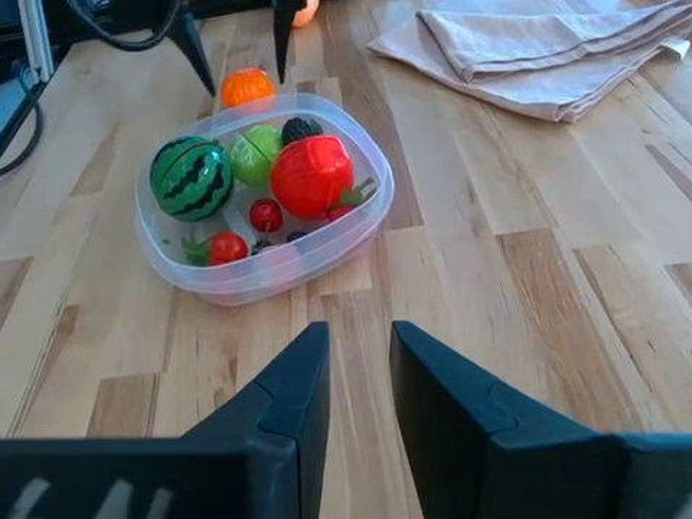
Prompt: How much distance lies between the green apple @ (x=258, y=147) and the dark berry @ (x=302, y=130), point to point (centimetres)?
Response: 3.3 centimetres.

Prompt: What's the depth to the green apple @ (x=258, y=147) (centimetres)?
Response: 32.9 centimetres.

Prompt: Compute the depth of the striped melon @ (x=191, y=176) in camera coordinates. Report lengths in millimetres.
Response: 300 millimetres.

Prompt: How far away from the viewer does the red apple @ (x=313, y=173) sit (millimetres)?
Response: 299 millimetres.

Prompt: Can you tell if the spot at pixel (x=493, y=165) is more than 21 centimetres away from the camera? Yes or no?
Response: Yes.

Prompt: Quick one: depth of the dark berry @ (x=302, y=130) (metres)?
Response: 0.329 metres.

